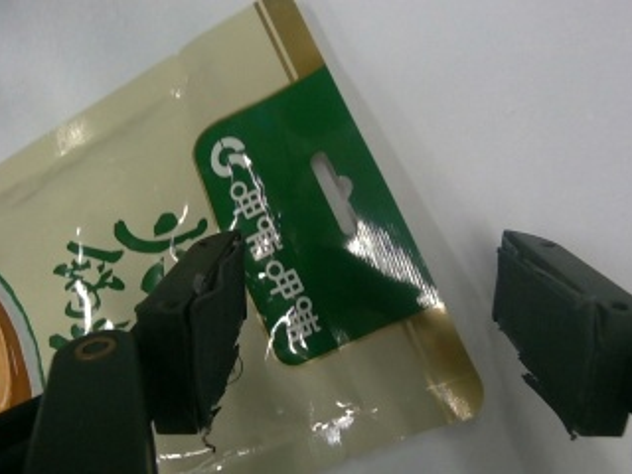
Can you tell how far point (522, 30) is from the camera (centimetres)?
11.5 cm.
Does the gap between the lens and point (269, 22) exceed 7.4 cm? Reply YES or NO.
YES.
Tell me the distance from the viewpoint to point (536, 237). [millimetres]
87 mm.
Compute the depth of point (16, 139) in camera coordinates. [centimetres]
15.4 cm.
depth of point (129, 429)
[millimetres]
51 mm.
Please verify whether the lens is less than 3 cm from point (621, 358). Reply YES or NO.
NO.
